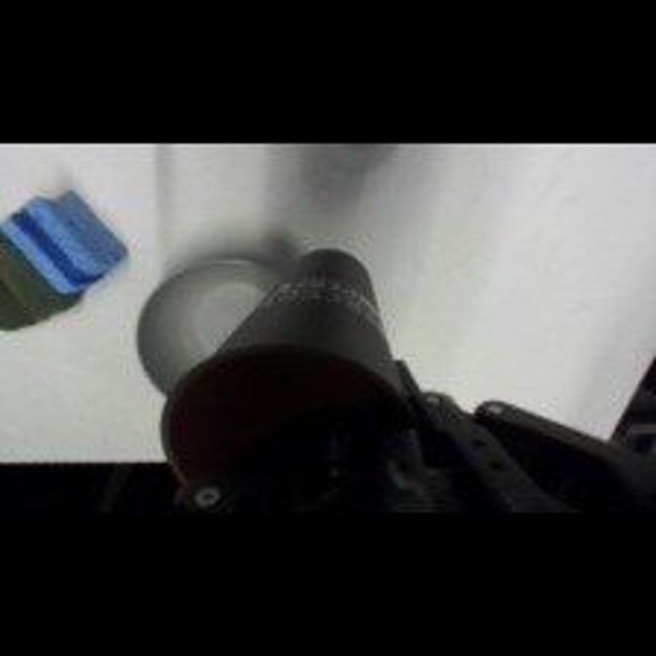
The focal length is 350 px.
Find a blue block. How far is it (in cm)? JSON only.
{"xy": [62, 238], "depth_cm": 28.7}
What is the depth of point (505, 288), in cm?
41.8
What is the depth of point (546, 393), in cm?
49.8
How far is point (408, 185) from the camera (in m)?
0.36
